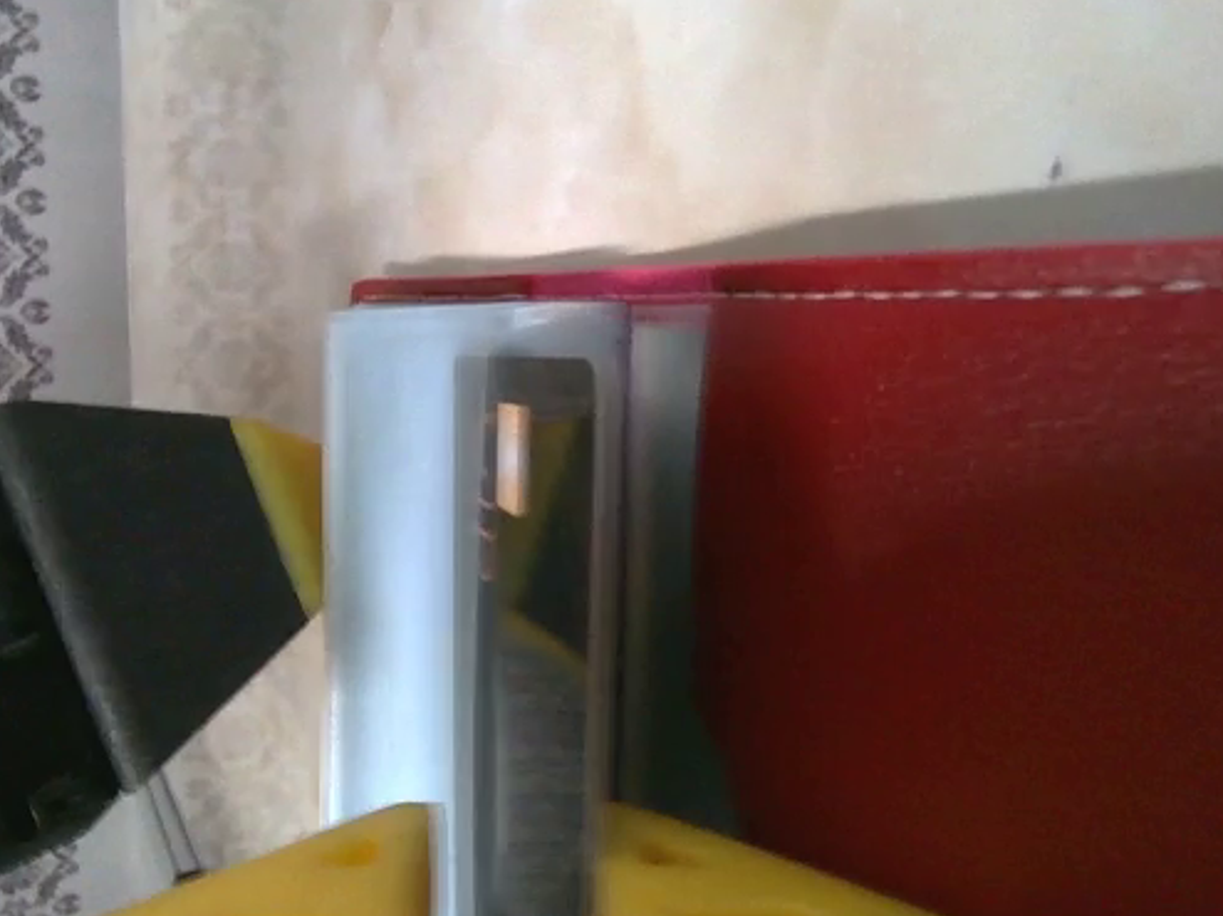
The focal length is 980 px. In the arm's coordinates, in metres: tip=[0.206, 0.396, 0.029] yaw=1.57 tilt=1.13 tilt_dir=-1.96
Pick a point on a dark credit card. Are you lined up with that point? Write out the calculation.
Dark credit card: at (545, 672)
Where the gripper would land, going straight down: (514, 851)
Error right in the picture ≈ 0.006 m
Error up in the picture ≈ 0.019 m
Picture right, in the arm's axes = (cos(yaw), sin(yaw)) = (cos(1.57), sin(1.57)) = (0.001, 1.000)
Picture up, in the arm's axes = (-sin(yaw), cos(yaw)) = (-1.000, 0.001)
Move = error right × picture right + error up × picture up = 0.006 × (0.001, 1.000) + 0.019 × (-1.000, 0.001) = (-0.019, 0.006) m
New position = tip + move = (0.206, 0.396) + (-0.019, 0.006) = (0.187, 0.402) m
Length of the move = √((-0.019)² + 0.006²) = 0.01992 m
Lined up (within 0.02 m)? 0.01992 < 0.02, so yes
